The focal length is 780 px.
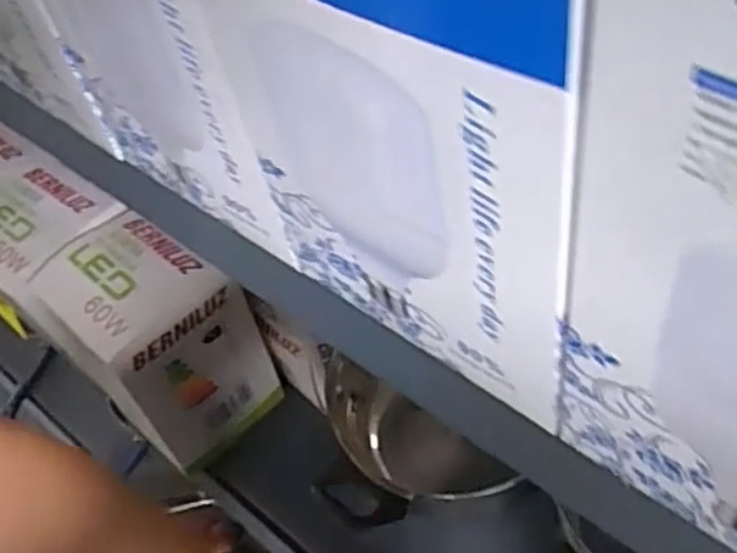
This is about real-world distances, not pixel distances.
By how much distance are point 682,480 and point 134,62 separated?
23.1 cm

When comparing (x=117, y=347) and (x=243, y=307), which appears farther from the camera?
(x=243, y=307)

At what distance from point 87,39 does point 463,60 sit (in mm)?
205

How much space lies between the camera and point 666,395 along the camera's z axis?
0.191m

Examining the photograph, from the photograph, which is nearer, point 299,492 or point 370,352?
point 370,352

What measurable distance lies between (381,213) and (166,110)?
0.372 feet

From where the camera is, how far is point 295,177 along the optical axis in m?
0.255

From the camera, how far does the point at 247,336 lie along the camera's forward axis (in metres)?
0.739

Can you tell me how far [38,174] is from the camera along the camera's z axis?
0.793 meters

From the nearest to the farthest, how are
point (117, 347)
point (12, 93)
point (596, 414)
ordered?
point (596, 414) < point (12, 93) < point (117, 347)

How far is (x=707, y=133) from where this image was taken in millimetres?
127

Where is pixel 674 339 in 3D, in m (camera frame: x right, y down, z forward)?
(0.069, 0.014, 0.172)

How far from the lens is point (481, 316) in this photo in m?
0.226

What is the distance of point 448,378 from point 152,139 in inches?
6.24

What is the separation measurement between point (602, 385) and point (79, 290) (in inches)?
21.85

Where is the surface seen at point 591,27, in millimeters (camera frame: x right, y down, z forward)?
(38, -42, 130)

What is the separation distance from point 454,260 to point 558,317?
1.28 inches

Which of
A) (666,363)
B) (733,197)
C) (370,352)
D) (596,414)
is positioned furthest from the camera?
(370,352)

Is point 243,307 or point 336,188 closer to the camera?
point 336,188

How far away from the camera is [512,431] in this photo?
0.267m

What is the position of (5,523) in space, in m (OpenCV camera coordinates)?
(-0.172, 0.117, 0.379)

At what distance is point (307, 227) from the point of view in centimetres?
27.6

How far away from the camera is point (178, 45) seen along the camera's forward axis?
0.253 metres
